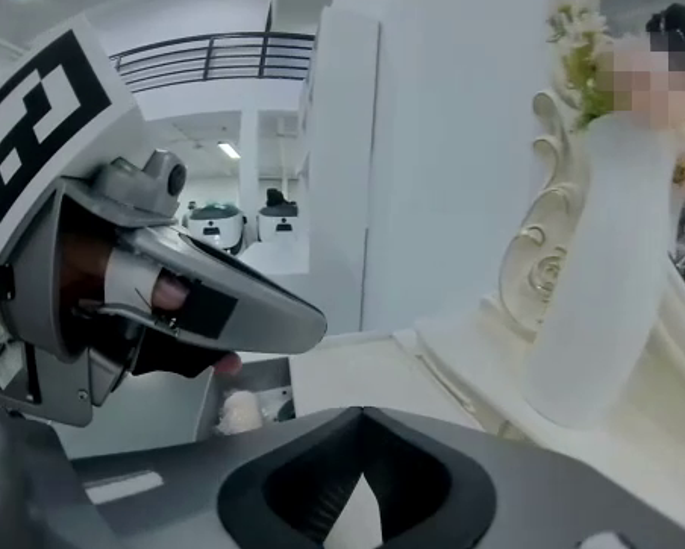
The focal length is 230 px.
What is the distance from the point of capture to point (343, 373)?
232 mm

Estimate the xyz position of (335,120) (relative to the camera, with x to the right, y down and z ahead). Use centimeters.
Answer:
(-3.6, -60.7, 82.3)

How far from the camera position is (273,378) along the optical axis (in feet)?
0.905

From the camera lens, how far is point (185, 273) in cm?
7.6

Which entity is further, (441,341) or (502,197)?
(502,197)

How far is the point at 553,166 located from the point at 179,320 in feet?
1.221

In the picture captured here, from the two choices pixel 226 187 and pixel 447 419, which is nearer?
pixel 447 419

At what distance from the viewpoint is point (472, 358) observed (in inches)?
8.91

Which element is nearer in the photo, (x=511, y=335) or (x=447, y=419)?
(x=447, y=419)

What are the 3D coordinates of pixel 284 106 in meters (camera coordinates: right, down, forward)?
(-0.791, -2.193, 2.652)

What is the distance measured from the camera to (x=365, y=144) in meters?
0.869

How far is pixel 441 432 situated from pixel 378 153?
93.2cm

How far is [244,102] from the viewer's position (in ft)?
8.331

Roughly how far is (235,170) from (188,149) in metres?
0.908

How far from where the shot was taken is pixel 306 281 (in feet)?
3.256

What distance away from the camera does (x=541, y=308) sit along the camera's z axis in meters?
0.221

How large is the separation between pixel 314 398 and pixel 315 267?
2.626 feet

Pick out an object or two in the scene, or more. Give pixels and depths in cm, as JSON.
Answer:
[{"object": "open drawer", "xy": [243, 399], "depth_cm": 21.9}]
